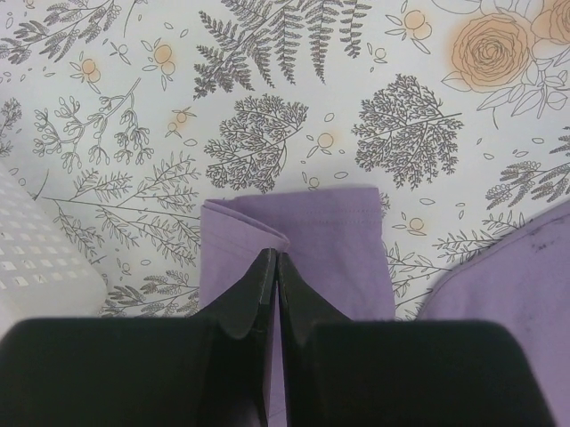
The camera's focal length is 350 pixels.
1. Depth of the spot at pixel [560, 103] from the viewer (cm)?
It's roughly 18.0 centimeters from the lens.
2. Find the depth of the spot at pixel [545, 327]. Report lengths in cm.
19.1 centimeters, roughly.
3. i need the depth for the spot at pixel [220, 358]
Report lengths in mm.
38 millimeters from the camera.
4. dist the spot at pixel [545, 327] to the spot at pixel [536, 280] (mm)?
My estimate is 28 millimeters.
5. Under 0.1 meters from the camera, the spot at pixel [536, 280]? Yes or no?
no
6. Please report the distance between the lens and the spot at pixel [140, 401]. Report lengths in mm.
Roughly 29 millimeters from the viewpoint.
